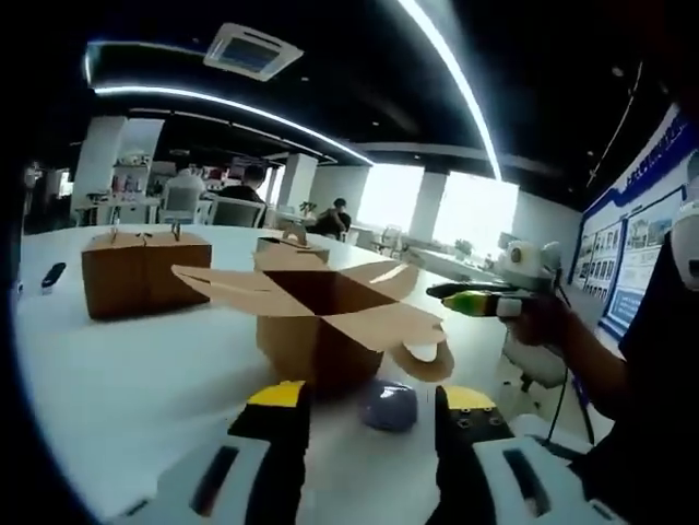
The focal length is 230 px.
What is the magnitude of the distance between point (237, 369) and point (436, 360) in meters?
0.171

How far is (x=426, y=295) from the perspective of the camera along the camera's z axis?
59.8 cm

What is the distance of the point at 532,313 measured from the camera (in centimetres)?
21.2

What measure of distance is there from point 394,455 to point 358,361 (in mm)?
91

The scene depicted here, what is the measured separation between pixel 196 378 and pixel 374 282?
203 millimetres

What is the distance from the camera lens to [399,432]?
156 millimetres

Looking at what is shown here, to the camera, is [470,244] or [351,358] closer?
[351,358]

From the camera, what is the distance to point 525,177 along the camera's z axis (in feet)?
10.271

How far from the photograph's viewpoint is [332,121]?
11.218 feet

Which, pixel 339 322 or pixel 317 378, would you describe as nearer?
pixel 339 322

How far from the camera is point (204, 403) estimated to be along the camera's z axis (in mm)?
126

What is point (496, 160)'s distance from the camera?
108.34 inches

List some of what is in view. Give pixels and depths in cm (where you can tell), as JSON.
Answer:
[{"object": "opened brown paper box", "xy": [322, 328], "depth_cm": 15.5}, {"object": "white table", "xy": [121, 382]}]

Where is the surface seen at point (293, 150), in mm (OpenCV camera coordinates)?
(-1833, -3281, 4925)

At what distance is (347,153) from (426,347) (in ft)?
18.504

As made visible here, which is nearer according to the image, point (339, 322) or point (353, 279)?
point (339, 322)

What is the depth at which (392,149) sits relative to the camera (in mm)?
4068

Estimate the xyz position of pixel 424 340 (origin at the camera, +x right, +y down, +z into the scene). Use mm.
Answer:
(39, 40, 147)
